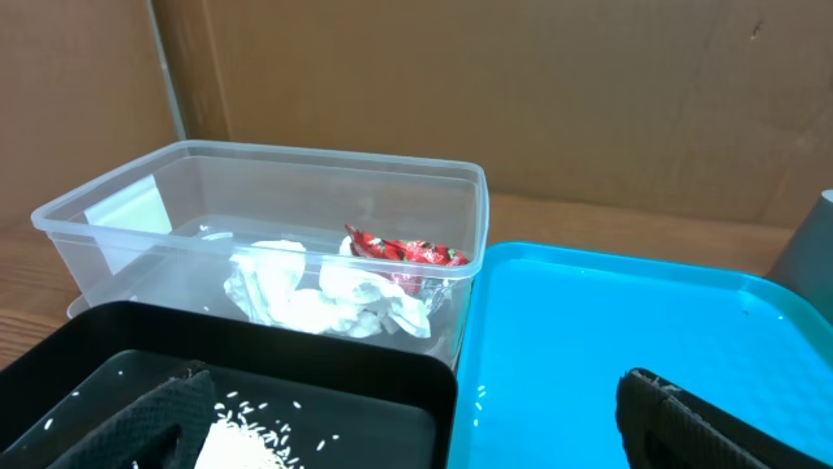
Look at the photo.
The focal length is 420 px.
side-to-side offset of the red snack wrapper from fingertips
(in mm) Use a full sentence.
The side-to-side move that centers the gripper on the red snack wrapper is 42 millimetres left.
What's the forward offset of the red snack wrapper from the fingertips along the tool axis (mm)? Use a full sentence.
The forward offset of the red snack wrapper from the gripper's fingertips along the approach axis is 249 millimetres.
